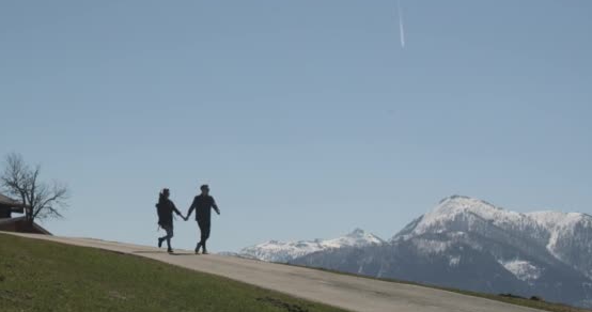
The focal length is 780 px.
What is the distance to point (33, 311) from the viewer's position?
54.1 ft

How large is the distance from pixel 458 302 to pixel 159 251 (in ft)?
46.5

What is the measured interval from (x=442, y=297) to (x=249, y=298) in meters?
8.66

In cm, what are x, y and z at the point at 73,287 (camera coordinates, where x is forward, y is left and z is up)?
(2019, 575, -341)

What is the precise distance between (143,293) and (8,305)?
208 inches

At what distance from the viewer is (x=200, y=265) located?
3077cm

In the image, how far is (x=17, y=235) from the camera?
1284 inches

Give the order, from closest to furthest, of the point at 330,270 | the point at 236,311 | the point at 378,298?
the point at 236,311, the point at 378,298, the point at 330,270

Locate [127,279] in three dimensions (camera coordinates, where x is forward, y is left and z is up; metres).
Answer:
(23.49, 5.06, -3.71)

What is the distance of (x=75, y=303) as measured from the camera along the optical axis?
18135 millimetres

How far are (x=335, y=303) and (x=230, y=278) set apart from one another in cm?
481

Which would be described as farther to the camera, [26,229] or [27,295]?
[26,229]

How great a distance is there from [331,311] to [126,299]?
602 centimetres

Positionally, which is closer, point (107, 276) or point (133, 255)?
point (107, 276)

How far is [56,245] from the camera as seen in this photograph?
1134 inches

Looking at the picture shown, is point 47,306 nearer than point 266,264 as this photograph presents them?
Yes

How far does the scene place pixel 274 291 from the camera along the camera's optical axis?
2565 cm

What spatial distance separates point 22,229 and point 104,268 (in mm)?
53518

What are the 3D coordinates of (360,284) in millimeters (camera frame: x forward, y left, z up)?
(30281, -2515, -5008)

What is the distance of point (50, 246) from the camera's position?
92.0ft

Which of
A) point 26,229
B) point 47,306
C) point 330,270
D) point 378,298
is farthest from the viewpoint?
point 26,229

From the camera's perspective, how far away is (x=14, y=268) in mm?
21388

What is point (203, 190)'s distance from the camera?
36202mm
